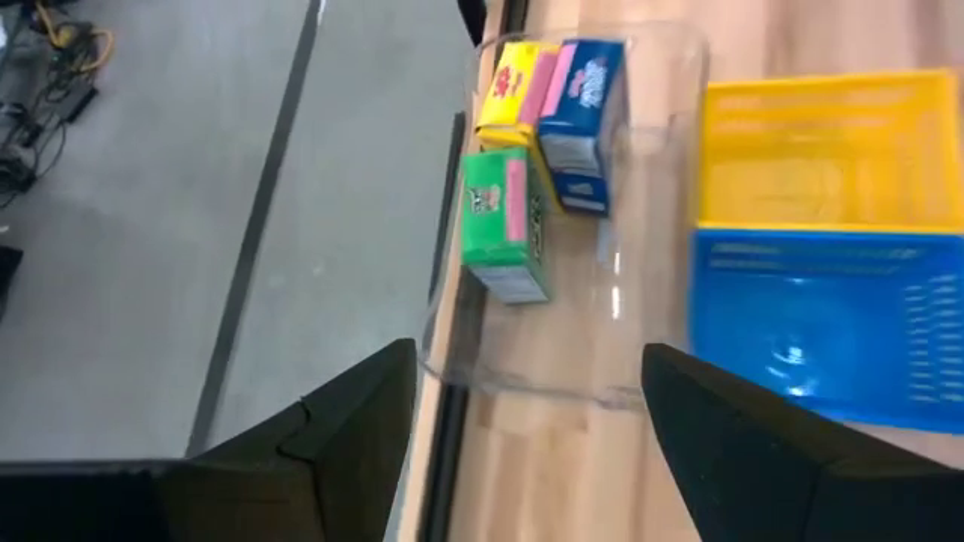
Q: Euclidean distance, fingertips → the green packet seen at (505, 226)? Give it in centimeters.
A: 18.8
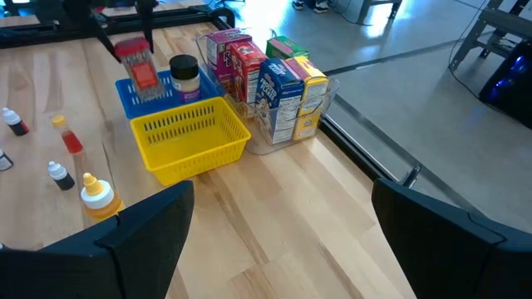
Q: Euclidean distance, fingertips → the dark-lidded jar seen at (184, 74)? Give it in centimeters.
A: 36.6
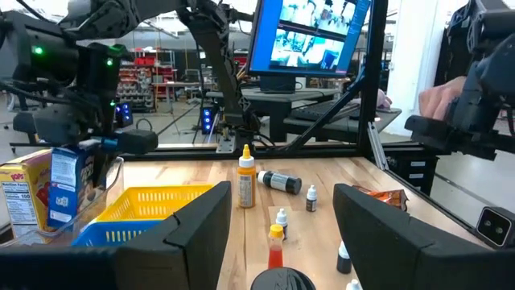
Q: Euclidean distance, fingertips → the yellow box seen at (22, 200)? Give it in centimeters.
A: 39.1
